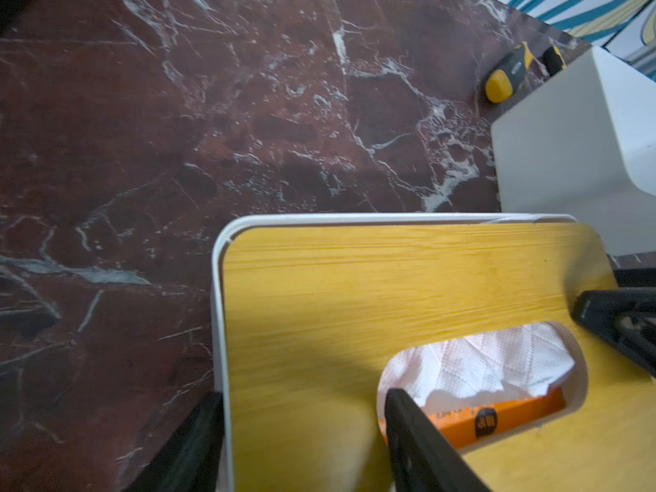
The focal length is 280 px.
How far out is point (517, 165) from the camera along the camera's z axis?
0.297 meters

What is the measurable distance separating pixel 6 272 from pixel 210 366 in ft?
0.373

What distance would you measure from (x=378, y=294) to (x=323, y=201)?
125 mm

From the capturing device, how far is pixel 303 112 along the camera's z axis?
0.750 feet

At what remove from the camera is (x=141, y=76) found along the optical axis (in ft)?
0.584

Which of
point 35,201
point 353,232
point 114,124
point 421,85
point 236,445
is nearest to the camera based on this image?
point 236,445

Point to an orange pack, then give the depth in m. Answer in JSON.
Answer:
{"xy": [508, 415], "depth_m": 0.125}

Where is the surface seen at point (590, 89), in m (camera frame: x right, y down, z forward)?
(0.216, -0.121, 0.248)

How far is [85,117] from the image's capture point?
0.158 m

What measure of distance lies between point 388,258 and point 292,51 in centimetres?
21.6

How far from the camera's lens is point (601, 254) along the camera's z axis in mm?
166

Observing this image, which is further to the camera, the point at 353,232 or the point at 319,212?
the point at 319,212

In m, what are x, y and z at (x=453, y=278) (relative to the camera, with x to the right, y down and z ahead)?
(0.052, 0.013, 0.121)

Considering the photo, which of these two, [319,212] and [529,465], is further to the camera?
[319,212]

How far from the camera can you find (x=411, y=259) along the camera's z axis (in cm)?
11.5

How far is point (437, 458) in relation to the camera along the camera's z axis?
0.217ft

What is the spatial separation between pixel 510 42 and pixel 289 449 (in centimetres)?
53.0

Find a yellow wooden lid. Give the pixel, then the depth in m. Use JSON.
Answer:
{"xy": [379, 273], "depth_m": 0.107}

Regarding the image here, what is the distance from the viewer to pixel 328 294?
0.316 ft
